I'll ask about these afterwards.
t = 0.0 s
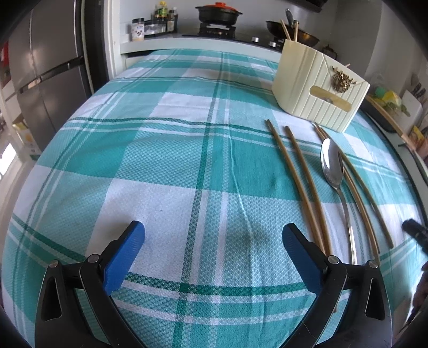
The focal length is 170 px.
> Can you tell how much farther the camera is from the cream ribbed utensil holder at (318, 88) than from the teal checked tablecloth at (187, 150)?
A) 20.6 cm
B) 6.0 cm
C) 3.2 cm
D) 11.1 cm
C
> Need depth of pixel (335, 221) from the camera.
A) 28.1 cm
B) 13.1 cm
B
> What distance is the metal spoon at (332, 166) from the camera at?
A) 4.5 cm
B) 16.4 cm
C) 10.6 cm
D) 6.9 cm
B
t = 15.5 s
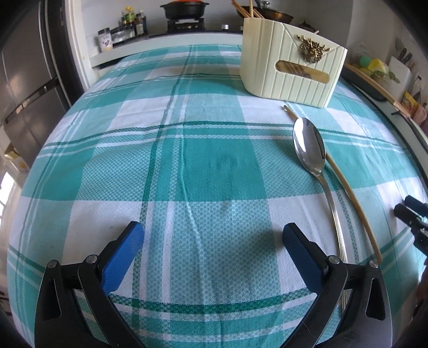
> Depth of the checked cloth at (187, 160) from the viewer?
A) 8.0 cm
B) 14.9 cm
B
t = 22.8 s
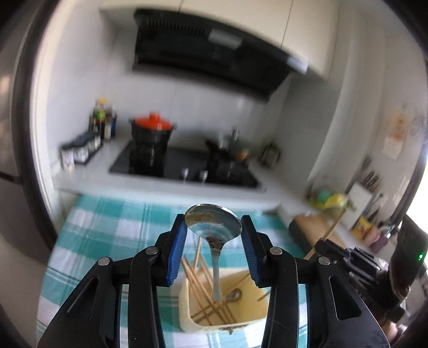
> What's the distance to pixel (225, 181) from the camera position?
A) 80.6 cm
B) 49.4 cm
A
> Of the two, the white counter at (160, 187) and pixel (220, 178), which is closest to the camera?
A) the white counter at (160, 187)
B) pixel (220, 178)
A
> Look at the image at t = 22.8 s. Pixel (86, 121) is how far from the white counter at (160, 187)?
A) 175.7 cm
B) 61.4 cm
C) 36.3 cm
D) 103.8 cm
B
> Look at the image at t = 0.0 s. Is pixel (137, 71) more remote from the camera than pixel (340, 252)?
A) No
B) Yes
B
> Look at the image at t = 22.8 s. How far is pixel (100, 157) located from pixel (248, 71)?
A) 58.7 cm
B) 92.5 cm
B
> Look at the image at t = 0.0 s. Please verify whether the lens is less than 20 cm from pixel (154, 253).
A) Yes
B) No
A
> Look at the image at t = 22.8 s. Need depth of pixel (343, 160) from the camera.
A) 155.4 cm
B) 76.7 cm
B
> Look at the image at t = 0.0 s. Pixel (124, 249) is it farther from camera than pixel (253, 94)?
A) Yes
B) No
B
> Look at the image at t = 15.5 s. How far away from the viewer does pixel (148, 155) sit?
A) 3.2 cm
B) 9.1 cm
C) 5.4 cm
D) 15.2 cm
D
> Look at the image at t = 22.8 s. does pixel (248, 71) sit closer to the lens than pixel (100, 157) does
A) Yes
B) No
B
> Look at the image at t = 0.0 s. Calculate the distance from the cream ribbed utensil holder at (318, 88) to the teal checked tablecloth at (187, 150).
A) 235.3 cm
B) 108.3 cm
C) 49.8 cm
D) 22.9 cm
D
